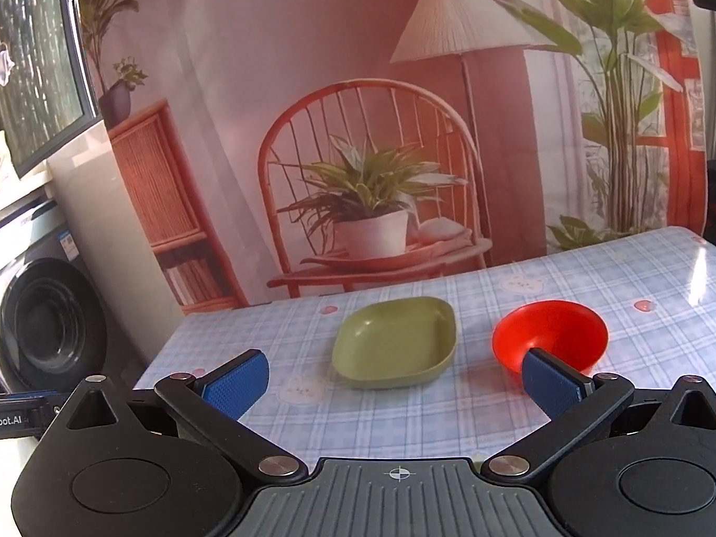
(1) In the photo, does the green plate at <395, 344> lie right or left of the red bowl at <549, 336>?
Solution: left
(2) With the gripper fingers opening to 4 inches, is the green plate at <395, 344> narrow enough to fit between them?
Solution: No.
